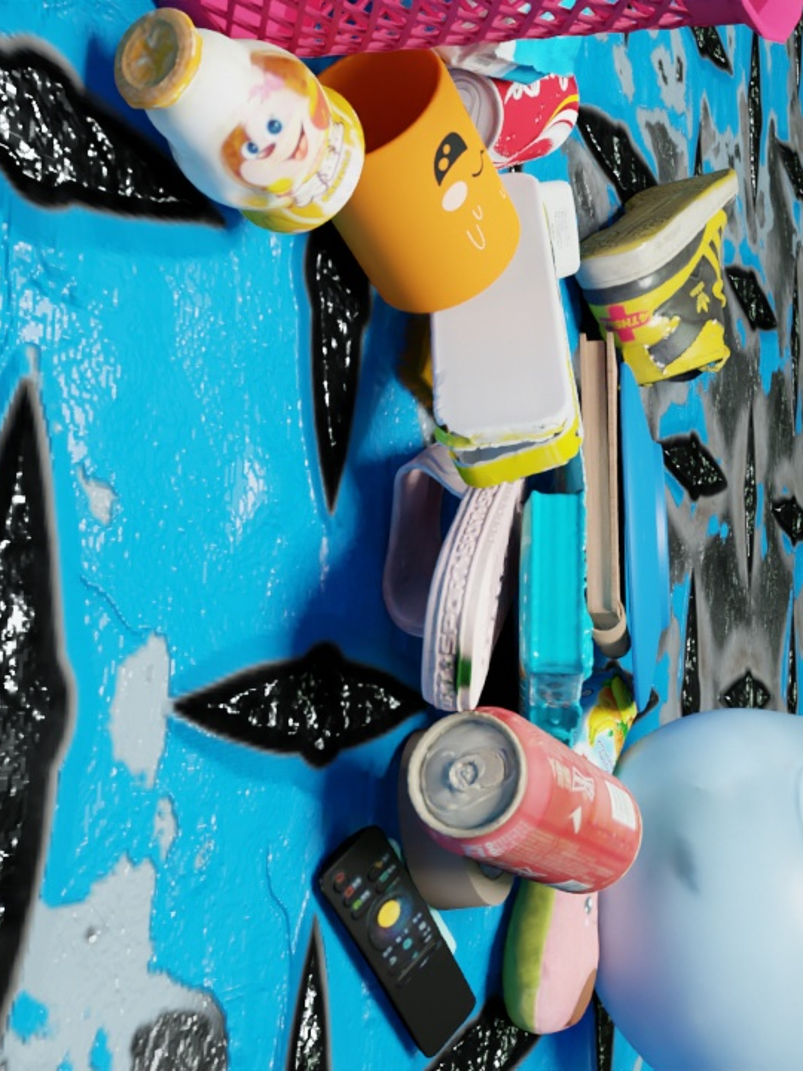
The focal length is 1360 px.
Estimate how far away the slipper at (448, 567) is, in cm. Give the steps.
Opposite edges: (460, 477), (424, 700)
True size parallel to the image plane ~ 11.0 cm
Size in pixels = sqrt((460 - 424)**2 + (700 - 477)**2) = 226 px
Distance = focal length * true size / size in pixels = 1360 * 11.0 / 226 = 66.2 cm
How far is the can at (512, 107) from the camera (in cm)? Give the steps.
Opposite edges: (459, 95), (579, 95)
True size parallel to the image plane ~ 6.4 cm
Size in pixels = 579 - 459 = 120 px
Distance = focal length * true size / size in pixels = 1360 * 6.4 / 120 = 72.5 cm
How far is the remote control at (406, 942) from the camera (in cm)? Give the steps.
Opposite edges: (338, 847), (456, 1033)
True size parallel to the image plane ~ 10.8 cm
Size in pixels = sqrt((456 - 338)**2 + (1033 - 847)**2) = 220 px
Distance = focal length * true size / size in pixels = 1360 * 10.8 / 220 = 66.8 cm
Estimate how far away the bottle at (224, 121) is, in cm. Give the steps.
Opposite edges: (133, 23), (343, 207)
True size parallel to the image plane ~ 10.7 cm
Size in pixels = sqrt((343 - 133)**2 + (207 - 23)**2) = 279 px
Distance = focal length * true size / size in pixels = 1360 * 10.7 / 279 = 52.2 cm
